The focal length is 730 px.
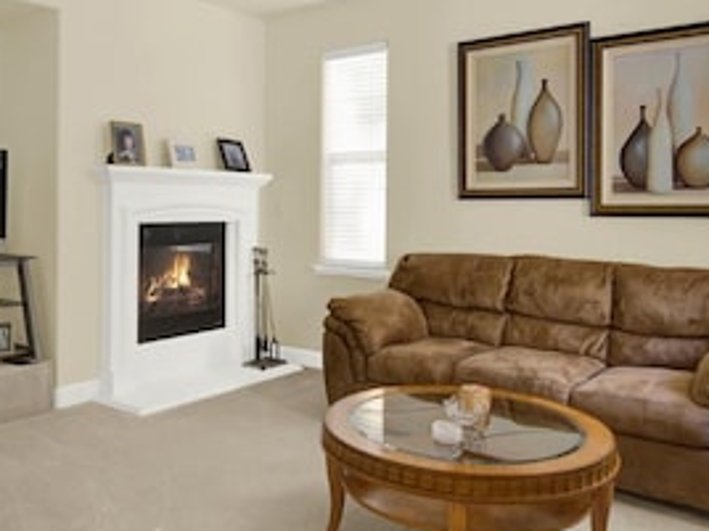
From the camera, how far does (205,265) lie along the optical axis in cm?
519

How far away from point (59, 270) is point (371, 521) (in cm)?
243

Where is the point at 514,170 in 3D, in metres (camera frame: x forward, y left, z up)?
(4.49, -0.96, 0.60)

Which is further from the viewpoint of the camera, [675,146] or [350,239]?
[350,239]

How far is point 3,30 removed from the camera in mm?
4407

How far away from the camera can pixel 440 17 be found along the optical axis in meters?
4.70

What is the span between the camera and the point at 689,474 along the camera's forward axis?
3018 mm

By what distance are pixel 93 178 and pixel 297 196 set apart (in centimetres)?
163

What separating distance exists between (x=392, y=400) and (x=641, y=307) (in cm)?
154

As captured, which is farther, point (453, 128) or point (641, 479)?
point (453, 128)

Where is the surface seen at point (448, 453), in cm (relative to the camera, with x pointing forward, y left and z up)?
(242, -29, -59)

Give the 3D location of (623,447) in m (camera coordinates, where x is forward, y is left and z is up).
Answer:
(3.17, -1.10, -0.74)

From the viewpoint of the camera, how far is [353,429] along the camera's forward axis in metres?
2.60

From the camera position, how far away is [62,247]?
4.21m

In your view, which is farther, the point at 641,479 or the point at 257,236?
the point at 257,236

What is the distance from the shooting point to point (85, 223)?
14.2ft

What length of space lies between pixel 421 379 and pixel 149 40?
2849mm

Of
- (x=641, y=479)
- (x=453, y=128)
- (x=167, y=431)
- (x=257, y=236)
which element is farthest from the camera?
(x=257, y=236)

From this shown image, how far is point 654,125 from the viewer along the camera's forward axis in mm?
4007

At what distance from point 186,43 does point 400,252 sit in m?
2.10

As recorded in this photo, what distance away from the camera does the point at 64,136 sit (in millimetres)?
4166

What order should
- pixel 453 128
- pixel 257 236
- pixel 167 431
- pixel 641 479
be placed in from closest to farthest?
pixel 641 479
pixel 167 431
pixel 453 128
pixel 257 236

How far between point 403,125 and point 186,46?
1.63 m
